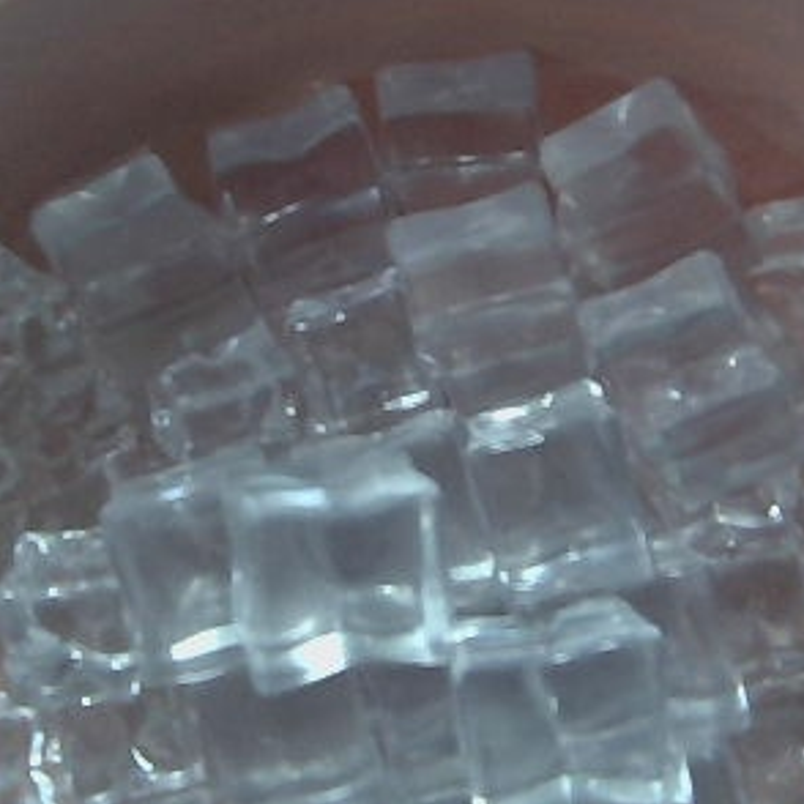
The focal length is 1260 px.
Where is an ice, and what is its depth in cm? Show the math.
Pixel: (641, 179)
Edges: (560, 206), (725, 157)
Span in the image = √((725 − 560)² + (206 − 157)²) = 172 px
Real span ≈ 2.4 cm
Depth = focal length × real span ÷ span in the image = 1260 × 2.4 ÷ 172 = 17.6 cm
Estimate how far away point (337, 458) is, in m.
0.176
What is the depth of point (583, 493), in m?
0.175
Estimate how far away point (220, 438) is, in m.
0.183
